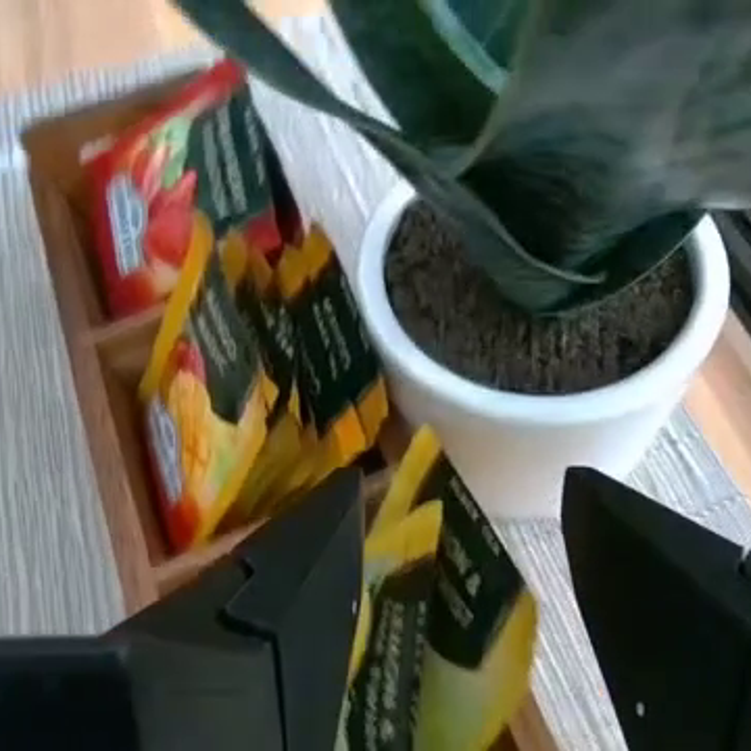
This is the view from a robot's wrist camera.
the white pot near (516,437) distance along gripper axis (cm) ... 4.6
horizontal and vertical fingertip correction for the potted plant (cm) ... 1.4 right and 4.1 up
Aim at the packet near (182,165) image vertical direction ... up
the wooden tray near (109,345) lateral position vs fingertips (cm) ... 10.0 left
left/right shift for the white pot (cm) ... 1.4 right
